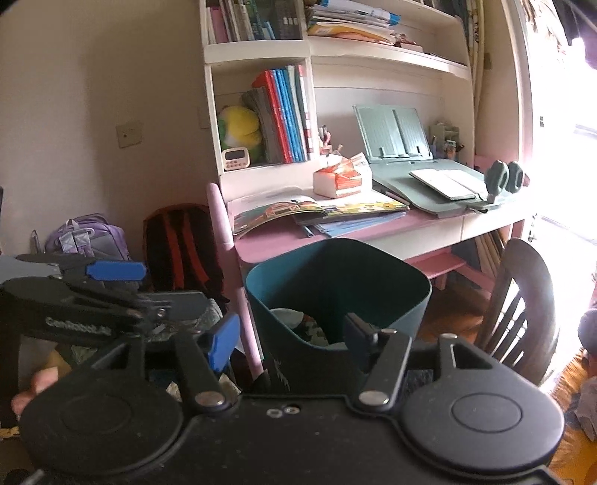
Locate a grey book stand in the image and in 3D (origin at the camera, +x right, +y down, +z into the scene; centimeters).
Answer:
(395,138), at (35.4, -42.4, 90.0)

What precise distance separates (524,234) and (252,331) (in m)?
1.127

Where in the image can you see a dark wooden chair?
(522,299)

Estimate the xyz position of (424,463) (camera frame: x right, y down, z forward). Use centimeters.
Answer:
(2.3, 3.9, 3.6)

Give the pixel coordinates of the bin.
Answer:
[335, 284]

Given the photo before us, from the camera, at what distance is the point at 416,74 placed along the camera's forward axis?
94.4 cm

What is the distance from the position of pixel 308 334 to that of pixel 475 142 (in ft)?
3.826

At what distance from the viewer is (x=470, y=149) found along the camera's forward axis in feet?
3.290

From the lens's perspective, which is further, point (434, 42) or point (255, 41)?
point (434, 42)

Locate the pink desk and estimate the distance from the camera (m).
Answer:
(261, 246), 0.488 m

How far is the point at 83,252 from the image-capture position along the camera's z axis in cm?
65.9

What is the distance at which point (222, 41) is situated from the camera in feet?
1.888

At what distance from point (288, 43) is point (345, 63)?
1.106 ft

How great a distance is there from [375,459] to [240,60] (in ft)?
2.693

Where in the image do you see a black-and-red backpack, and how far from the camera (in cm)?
[183, 246], 87.3 cm

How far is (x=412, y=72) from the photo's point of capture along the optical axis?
0.934m

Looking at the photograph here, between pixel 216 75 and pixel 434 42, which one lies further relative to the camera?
pixel 434 42

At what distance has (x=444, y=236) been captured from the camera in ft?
1.984

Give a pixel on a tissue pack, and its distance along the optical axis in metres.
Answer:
(339,179), 0.620 metres

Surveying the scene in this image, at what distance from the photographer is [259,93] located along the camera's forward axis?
0.672m

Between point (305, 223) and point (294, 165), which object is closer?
point (305, 223)

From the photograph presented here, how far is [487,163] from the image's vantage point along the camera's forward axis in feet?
3.181

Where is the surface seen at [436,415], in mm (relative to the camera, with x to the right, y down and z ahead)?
(30, 35, 48)
